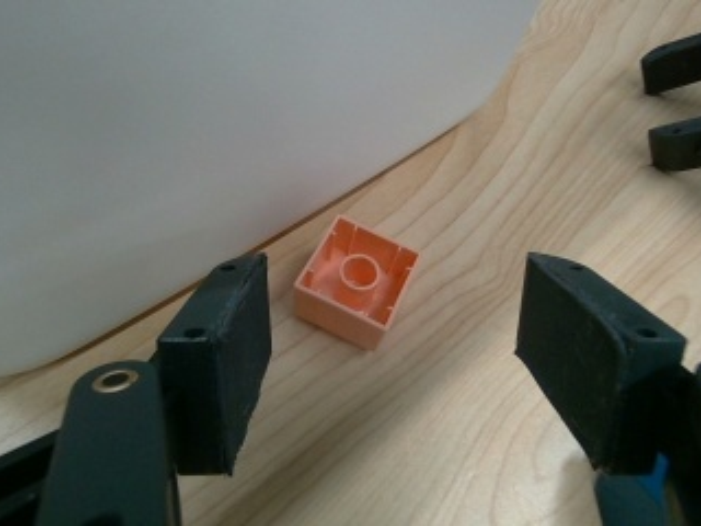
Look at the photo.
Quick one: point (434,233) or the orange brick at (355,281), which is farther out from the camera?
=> Point (434,233) is further.
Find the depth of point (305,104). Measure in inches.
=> It's 4.8 in away.
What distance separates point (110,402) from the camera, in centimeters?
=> Somewhere near 6.2 cm.
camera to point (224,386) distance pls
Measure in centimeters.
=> About 7.3 cm.
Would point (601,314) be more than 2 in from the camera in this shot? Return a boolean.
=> True
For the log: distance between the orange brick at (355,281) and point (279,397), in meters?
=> Just about 0.045 m.
